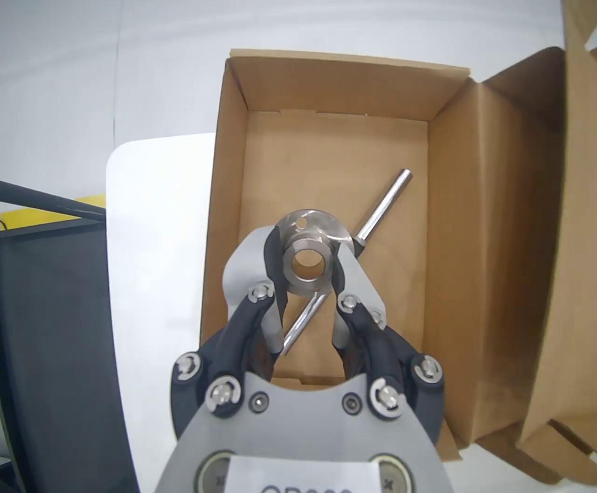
The white table @ (153,200) appears at a camera distance of 250 mm.
From the camera's viewpoint, the farther of the spot at (328,256) and the slim metal rod @ (383,204) is the slim metal rod @ (383,204).
The camera sees the flanged metal bushing @ (321,223) at a depth of 132 mm.
From the camera's viewpoint, the closer of the spot at (493,364) and the spot at (147,44) is the spot at (493,364).
